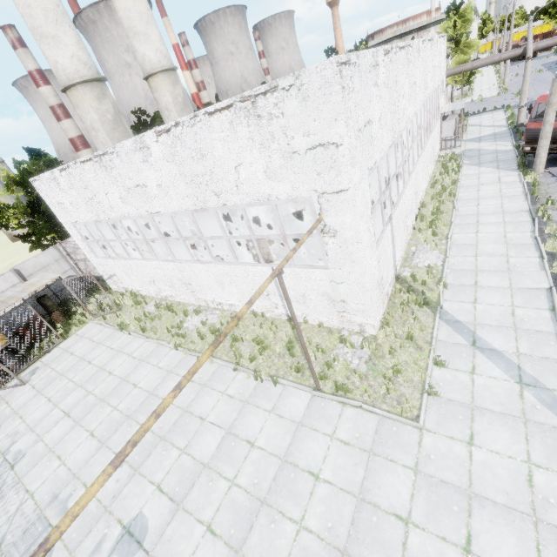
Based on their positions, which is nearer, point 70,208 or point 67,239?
point 70,208

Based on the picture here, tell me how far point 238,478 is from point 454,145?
28.1 meters

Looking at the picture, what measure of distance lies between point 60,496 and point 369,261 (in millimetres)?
11576

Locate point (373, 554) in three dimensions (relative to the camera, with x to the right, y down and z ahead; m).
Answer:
(1.85, 5.36, 5.40)

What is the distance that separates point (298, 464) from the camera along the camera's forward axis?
710 centimetres

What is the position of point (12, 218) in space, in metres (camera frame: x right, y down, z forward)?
(-19.65, -4.47, 20.58)

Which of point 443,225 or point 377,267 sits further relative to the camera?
point 443,225

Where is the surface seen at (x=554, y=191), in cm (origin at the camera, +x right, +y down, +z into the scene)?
(1369, -429, 1380)

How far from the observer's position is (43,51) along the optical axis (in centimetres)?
1752

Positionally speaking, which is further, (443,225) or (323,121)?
(443,225)

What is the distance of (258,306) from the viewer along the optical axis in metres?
12.2

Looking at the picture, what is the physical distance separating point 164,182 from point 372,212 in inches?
295

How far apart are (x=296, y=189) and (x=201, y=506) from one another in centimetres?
859

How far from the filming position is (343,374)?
29.0 ft

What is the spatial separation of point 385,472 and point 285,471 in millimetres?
2410

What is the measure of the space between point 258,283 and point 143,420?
6318mm

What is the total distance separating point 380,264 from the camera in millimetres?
9656

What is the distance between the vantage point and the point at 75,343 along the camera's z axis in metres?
15.3

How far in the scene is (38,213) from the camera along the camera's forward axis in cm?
2062

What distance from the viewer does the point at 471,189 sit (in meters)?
16.6

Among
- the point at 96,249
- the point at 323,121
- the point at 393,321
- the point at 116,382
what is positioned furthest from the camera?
the point at 96,249

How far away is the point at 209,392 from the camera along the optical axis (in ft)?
32.1

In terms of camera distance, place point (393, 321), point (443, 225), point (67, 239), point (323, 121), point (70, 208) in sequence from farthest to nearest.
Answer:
point (67, 239) > point (70, 208) > point (443, 225) > point (393, 321) > point (323, 121)
